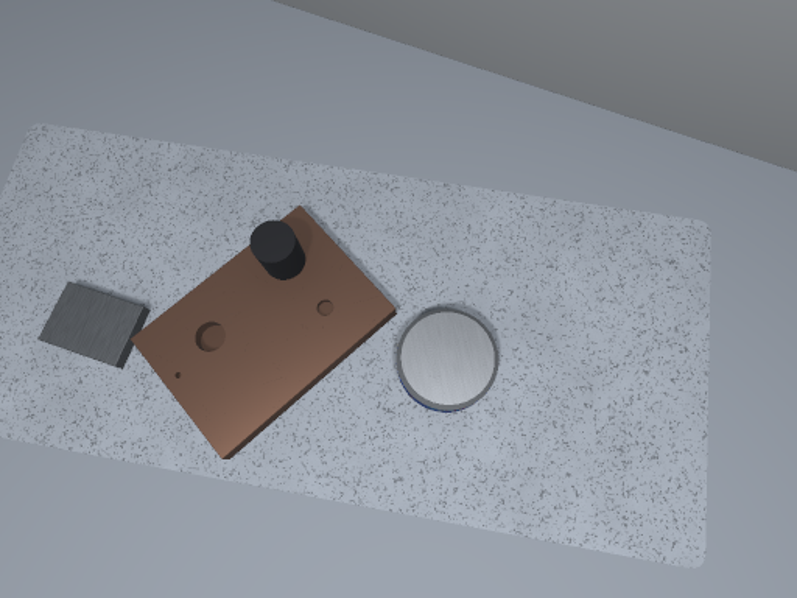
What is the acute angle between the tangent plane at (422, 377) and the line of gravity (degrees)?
Approximately 90 degrees

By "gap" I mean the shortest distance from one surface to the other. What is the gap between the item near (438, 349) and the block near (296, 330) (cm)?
Approximately 2.0 centimeters

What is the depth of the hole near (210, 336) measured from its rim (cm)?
Approximately 1.4 centimeters

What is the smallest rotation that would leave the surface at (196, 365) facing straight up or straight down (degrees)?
Approximately 0 degrees

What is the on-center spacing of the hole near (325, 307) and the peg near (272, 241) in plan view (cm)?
Approximately 5.8 centimeters

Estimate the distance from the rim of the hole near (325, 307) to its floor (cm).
Approximately 0.7 centimeters

